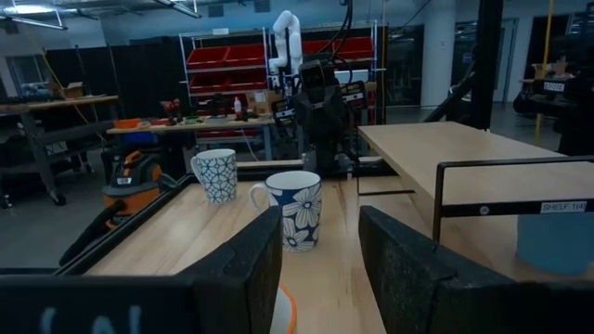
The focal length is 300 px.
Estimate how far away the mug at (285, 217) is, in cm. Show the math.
Real size ≈ 11.9 cm
Opposite edges: (285, 172), (285, 250)
Apparent size = 250 - 172 = 78 px
Depth = focal length · real size / apparent size = 300 · 11.9 / 78 = 45.8 cm
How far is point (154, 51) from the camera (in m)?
3.748
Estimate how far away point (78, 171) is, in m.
4.128
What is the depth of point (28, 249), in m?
2.234
